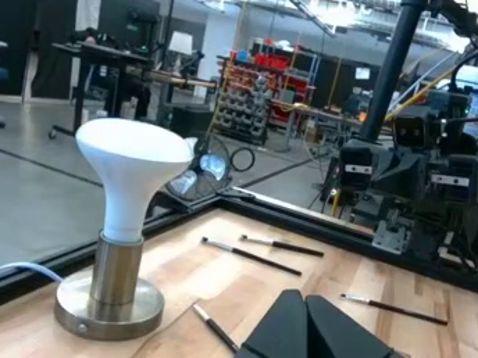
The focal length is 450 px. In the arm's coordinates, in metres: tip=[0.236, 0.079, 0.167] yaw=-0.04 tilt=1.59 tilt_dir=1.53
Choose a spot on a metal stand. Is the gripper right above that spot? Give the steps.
Metal stand: pixel (114, 276)
Where the gripper would land: below the image
Offset right in the image ≈ -0.105 m
Offset up in the image ≈ 0.215 m
Image right, in the arm's axes = (cos(yaw), sin(yaw)) = (cos(-0.04), sin(-0.04)) = (0.999, -0.040)
Image up, in the arm's axes = (-sin(yaw), cos(yaw)) = (0.040, 0.999)
Move = offset right × image right + offset up × image up = -0.105 × (0.999, -0.040) + 0.215 × (0.040, 0.999) = (-0.096, 0.219) m
Goal = tip + move = (0.236, 0.079) + (-0.096, 0.219) = (0.140, 0.298) m
Length of the move = √((-0.096)² + 0.219²) = 0.239 m
Lined up (within 0.02 m)? 0.239 ≥ 0.02, so no
